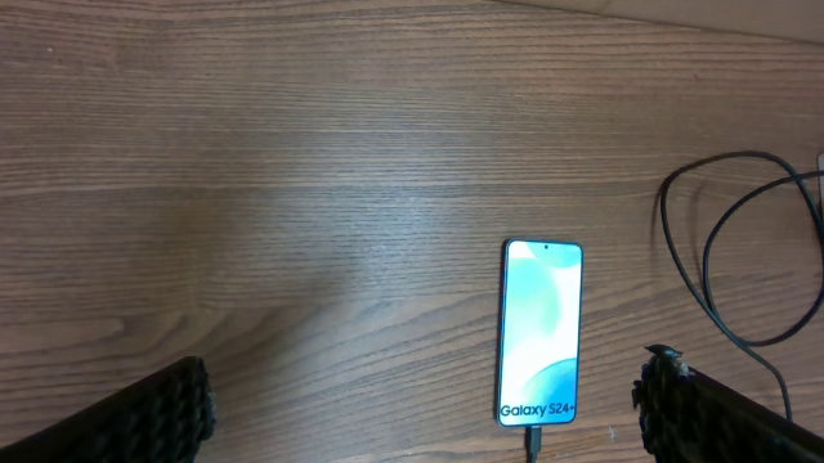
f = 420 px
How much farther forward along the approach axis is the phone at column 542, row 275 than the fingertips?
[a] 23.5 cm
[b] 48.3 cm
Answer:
[a] 23.5 cm
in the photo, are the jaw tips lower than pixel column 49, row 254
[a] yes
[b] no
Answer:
[a] yes
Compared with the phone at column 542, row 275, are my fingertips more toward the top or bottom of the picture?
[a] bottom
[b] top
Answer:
[a] bottom
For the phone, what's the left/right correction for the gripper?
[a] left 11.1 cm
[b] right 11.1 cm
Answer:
[b] right 11.1 cm
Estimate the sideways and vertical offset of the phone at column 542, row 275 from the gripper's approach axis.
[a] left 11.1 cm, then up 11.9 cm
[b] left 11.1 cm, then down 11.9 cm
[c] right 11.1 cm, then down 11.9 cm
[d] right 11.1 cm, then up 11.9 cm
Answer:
[c] right 11.1 cm, then down 11.9 cm
